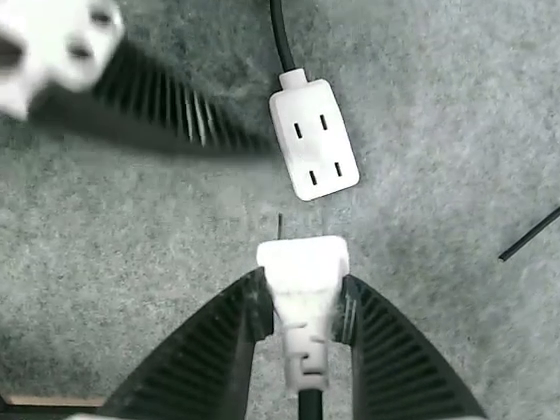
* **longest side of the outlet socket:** 5.6 cm
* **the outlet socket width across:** 3.0 cm
